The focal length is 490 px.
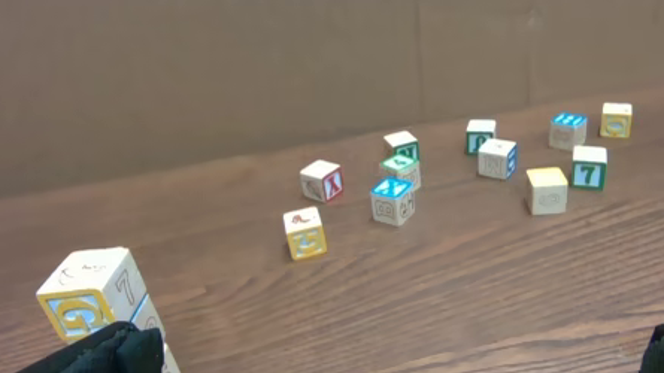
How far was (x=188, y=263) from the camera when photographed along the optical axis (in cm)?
44.1

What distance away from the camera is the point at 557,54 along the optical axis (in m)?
0.607

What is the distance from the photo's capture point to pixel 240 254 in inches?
17.39

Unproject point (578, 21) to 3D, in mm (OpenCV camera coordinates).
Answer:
(315, -211, 587)

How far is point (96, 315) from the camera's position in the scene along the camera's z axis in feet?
0.753

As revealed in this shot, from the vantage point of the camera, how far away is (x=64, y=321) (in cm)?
23.2

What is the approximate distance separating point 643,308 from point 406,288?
0.539 ft

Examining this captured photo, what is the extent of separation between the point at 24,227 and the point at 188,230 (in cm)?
19.9

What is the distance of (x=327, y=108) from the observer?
24.10 inches

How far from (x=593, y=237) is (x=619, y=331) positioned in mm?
103

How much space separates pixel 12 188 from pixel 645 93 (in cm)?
82.5

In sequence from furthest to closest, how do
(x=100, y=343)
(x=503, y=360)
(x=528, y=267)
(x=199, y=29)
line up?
(x=199, y=29)
(x=528, y=267)
(x=503, y=360)
(x=100, y=343)

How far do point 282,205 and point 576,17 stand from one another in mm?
438

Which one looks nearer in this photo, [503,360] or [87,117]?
[503,360]

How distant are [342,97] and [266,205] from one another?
0.593 ft

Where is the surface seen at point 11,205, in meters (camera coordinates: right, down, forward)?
(-0.376, 0.022, 0.609)

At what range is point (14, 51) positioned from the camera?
1.805 feet

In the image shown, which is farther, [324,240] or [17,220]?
[17,220]

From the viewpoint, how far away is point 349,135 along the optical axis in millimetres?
633

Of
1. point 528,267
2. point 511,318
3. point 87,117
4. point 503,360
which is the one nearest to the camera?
point 503,360

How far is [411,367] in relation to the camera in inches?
11.87

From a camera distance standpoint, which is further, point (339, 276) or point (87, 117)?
point (87, 117)

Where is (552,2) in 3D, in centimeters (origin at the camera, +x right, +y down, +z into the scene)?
(27.4, -22.9, 57.2)
